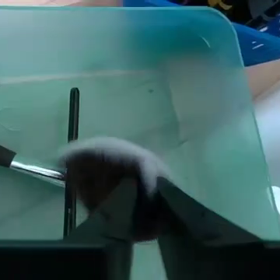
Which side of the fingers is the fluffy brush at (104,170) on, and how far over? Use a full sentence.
To be in line with the fluffy brush at (104,170), the fingertips should slide 1.9 cm left.
